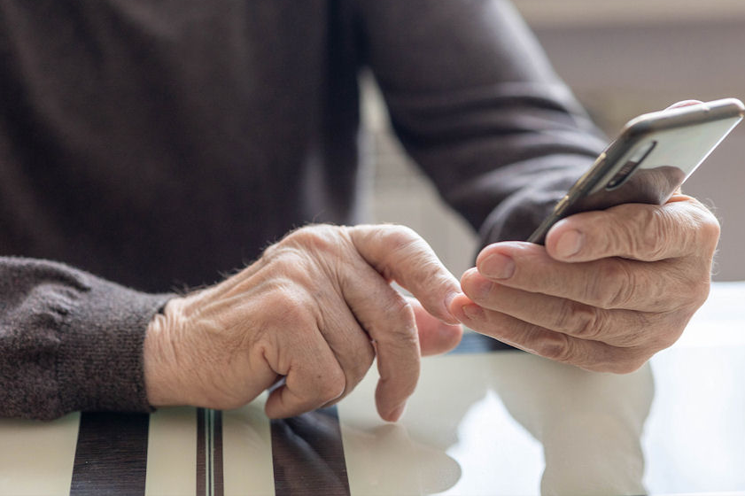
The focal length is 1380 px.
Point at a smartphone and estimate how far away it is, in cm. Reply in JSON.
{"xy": [647, 158], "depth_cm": 58.1}
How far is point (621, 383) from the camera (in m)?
0.717
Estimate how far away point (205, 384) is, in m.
0.652
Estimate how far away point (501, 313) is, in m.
0.648
